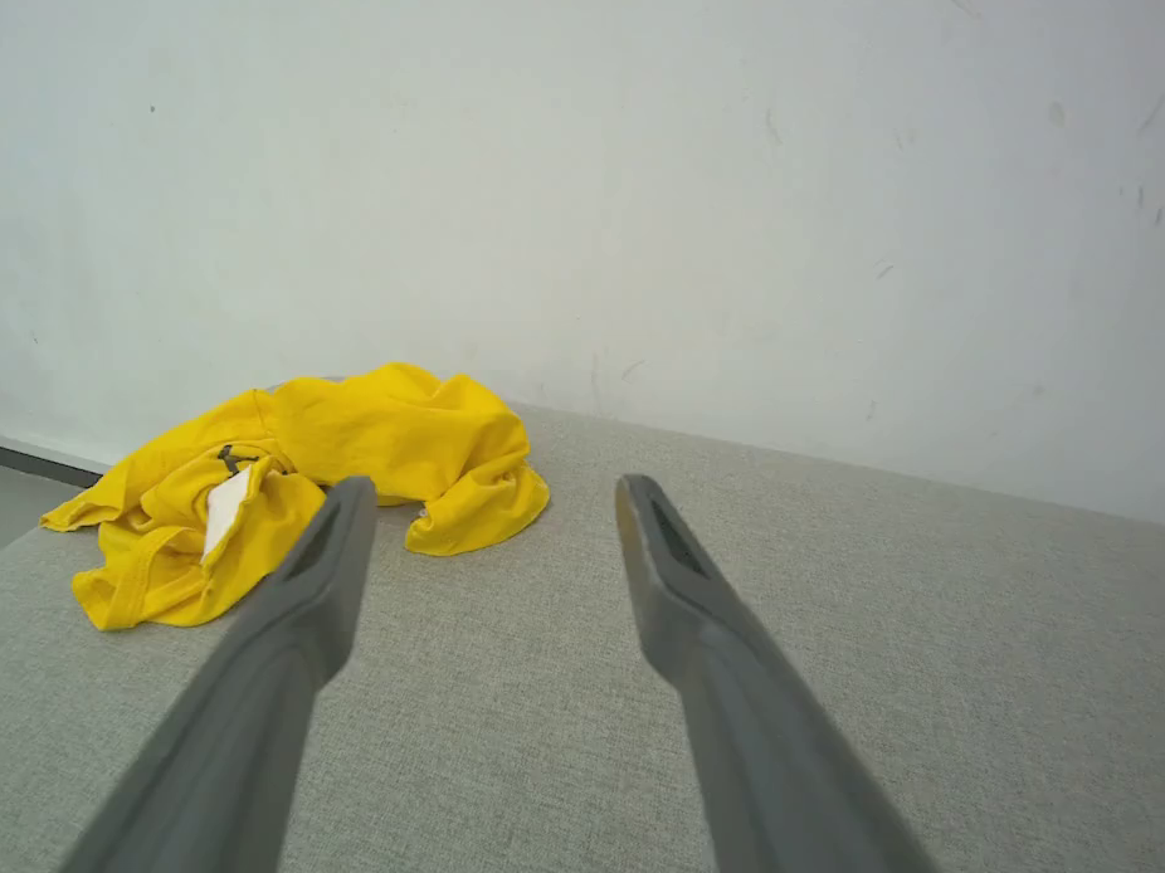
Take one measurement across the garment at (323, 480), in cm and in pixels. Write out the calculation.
True size ≈ 23.4 cm
Endpoints: (98, 542), (523, 426)
Apparent size = √((523 - 98)² + (542 - 426)²) = 441 px
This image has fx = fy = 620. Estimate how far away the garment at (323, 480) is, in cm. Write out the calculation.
Distance from the camera = focal length · true size / apparent size = 620 · 23.4 / 441 = 32.9 cm
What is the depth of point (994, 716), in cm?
24.5
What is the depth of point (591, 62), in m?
0.508
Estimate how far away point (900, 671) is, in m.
0.263
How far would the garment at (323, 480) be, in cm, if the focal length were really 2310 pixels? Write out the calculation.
Distance from the camera = focal length · true size / apparent size = 2310 · 23.4 / 441 = 122.6 cm
